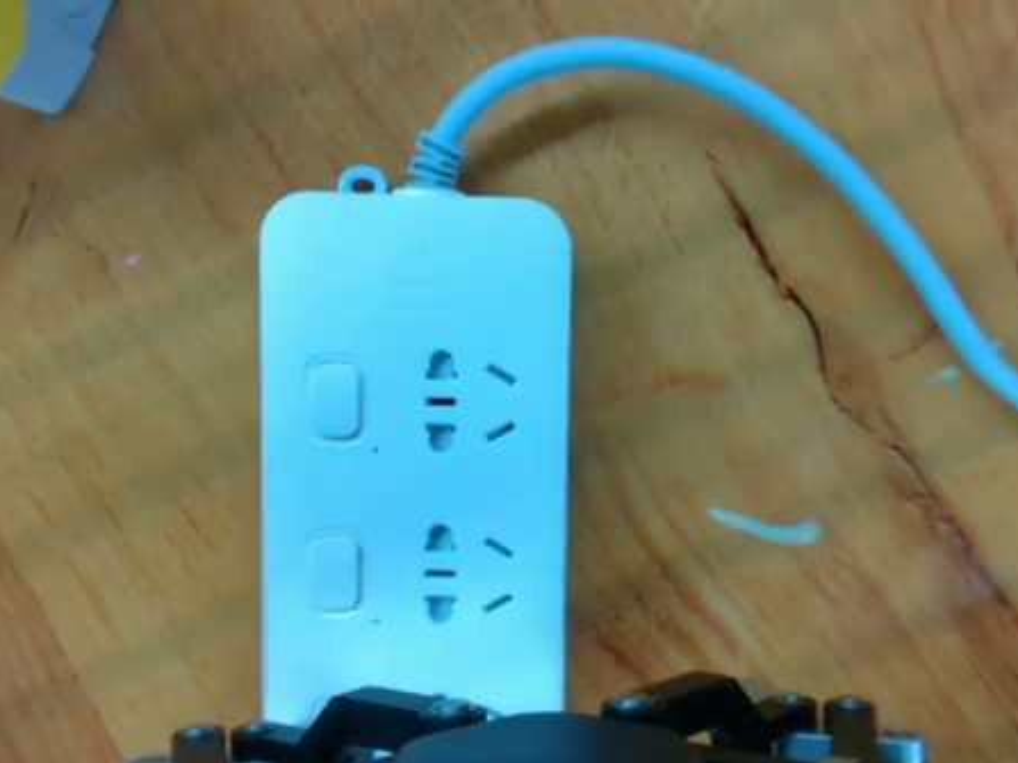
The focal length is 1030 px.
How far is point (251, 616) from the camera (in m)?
0.283
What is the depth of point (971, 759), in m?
0.283
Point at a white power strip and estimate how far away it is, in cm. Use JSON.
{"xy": [413, 276], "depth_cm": 24.3}
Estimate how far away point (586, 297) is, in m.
0.272
